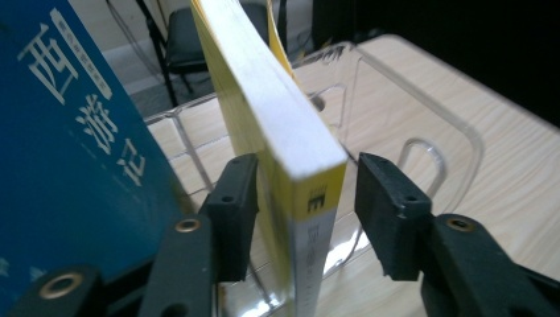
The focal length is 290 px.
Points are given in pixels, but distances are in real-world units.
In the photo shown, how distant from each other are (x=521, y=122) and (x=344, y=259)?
325 millimetres

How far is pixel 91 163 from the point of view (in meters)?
0.130

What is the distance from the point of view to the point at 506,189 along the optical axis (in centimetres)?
32.4

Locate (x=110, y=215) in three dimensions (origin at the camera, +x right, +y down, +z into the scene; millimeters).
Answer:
(-78, 26, 131)

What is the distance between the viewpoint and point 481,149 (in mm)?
181

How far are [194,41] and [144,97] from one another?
59.5 centimetres

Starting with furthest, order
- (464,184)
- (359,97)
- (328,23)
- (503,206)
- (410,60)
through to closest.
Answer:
(328,23) > (410,60) > (503,206) > (359,97) > (464,184)

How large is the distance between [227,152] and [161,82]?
130.8 cm

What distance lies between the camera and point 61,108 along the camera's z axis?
118 millimetres

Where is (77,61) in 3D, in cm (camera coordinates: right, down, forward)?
(-9.6, -4.6, 13.4)

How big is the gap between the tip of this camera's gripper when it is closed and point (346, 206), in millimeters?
213

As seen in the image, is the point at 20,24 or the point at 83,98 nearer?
the point at 20,24

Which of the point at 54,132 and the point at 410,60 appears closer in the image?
the point at 54,132

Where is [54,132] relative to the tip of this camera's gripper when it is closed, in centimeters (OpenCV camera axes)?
(-9.8, -1.8, -0.2)

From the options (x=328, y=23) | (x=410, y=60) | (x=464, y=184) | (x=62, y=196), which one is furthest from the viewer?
(x=328, y=23)

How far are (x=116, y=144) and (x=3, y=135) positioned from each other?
0.066 meters

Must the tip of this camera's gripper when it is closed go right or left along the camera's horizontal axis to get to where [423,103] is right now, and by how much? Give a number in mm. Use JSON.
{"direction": "right", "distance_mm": 93}

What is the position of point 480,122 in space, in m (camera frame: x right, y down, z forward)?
(0.274, -0.050, 0.390)

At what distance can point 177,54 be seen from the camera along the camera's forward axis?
93.3 cm

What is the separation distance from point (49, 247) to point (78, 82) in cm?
7.9

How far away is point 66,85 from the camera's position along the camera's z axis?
4.89 inches

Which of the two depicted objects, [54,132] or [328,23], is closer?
[54,132]

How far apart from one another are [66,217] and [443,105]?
1.481 feet

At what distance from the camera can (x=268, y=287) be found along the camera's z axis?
0.855 ft

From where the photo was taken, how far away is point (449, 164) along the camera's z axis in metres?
0.206

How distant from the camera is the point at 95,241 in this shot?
4.27 inches

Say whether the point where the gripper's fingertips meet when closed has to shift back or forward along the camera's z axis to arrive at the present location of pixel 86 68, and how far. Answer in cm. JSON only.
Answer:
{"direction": "forward", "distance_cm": 2.7}
